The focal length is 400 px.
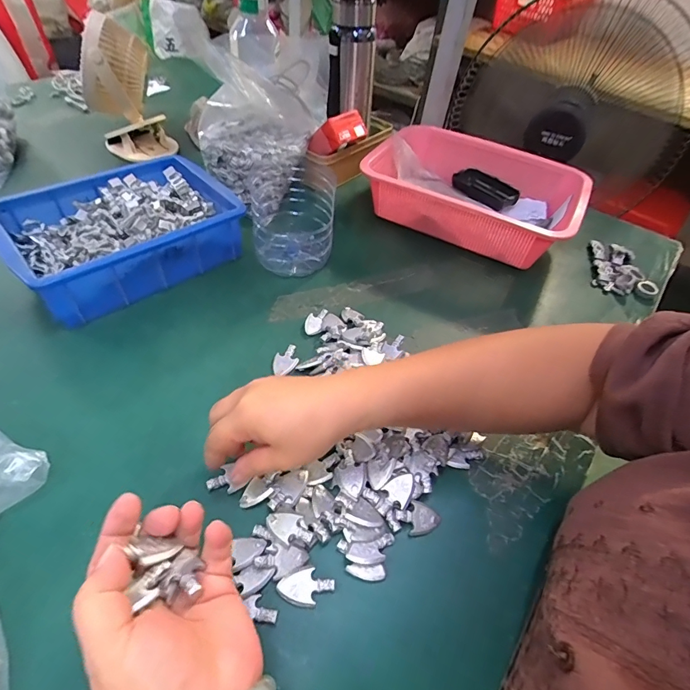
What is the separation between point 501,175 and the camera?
65.7 cm

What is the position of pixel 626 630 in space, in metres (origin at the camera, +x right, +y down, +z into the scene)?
(0.137, 0.139, 0.196)

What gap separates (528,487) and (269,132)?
59.2 centimetres

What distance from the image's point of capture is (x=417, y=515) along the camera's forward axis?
1.063ft

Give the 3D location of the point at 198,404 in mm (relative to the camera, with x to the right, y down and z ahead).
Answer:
(-140, 57, 384)

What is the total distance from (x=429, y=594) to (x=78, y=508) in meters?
0.279

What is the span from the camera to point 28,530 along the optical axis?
0.302 meters

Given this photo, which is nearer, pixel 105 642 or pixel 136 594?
pixel 105 642

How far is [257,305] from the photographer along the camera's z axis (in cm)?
48.7

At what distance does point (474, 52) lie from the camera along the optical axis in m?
1.424

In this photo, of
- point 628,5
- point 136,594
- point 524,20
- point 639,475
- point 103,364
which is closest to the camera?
point 136,594

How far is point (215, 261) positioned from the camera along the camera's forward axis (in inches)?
20.13

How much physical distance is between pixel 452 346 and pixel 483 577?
178mm

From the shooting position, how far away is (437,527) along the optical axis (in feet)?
1.069

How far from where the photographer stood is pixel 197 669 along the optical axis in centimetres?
18.3

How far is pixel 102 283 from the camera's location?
424mm

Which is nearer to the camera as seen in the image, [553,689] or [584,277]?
[553,689]

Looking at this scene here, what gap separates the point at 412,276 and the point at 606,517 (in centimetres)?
36.4

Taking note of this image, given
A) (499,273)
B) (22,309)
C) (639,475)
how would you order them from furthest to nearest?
1. (499,273)
2. (22,309)
3. (639,475)

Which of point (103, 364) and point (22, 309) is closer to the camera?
point (103, 364)

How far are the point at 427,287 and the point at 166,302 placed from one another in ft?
1.068

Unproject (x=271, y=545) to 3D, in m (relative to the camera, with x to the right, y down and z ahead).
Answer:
(-0.056, 0.152, 0.305)

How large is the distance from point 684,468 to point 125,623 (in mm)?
307
